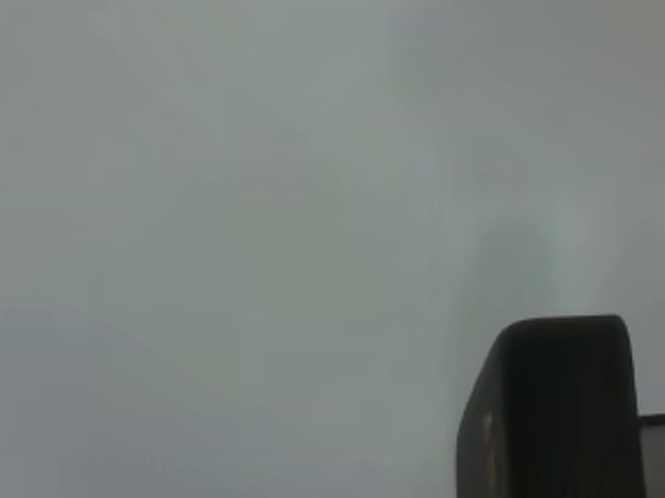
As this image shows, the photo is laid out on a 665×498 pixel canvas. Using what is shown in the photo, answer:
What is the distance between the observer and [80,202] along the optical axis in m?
0.343

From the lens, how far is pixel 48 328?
1.082 feet

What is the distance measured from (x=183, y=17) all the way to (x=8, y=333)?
94 mm

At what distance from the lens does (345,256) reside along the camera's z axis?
330mm

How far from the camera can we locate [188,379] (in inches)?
12.61

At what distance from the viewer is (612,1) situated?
1.160 feet

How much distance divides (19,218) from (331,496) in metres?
0.104

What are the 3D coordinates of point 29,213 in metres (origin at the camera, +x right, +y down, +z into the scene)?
(-0.074, -0.009, 0.343)

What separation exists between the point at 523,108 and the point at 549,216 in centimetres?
2.9

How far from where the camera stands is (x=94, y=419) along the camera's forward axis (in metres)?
0.319

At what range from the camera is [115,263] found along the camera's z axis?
33.5cm

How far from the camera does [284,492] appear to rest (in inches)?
12.09

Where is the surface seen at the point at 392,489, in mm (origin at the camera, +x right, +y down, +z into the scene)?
(13, 52, 305)

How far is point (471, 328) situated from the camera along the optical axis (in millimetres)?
319

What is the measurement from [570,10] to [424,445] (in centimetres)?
11.6

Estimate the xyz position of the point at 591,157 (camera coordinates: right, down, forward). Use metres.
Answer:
(0.059, -0.021, 0.336)

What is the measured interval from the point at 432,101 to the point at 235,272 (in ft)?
0.209

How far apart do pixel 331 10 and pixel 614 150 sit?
0.079m
